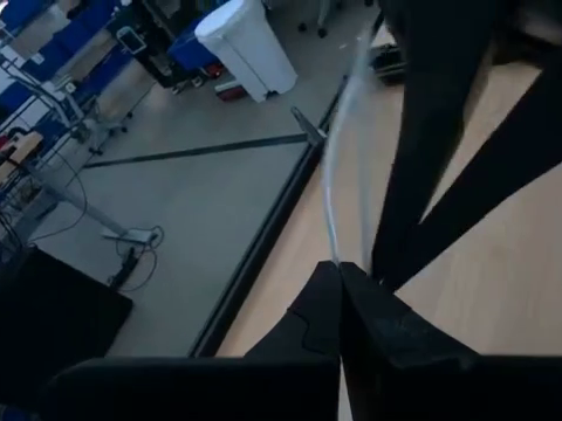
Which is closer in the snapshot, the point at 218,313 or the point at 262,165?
the point at 218,313

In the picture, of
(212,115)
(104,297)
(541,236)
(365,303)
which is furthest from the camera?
(212,115)

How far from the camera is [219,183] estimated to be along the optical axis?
94.18 inches

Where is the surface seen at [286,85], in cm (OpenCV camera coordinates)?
(3.9, -86.3, 263.3)

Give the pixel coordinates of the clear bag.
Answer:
[335, 234]

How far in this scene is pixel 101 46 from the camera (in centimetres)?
474.1

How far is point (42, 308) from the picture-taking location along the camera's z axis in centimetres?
177.0

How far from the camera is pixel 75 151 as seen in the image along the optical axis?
4536mm

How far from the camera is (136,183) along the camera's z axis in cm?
323.8

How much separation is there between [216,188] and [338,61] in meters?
1.145

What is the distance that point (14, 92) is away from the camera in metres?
4.299

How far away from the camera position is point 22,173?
2041mm

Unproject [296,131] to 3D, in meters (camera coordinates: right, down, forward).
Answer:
(0.095, -0.463, 2.227)

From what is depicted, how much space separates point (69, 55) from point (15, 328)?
3.913m

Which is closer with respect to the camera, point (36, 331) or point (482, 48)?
point (482, 48)

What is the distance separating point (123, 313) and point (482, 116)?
2.066 meters

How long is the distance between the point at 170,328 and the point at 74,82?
392.2 cm

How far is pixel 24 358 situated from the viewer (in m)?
1.708
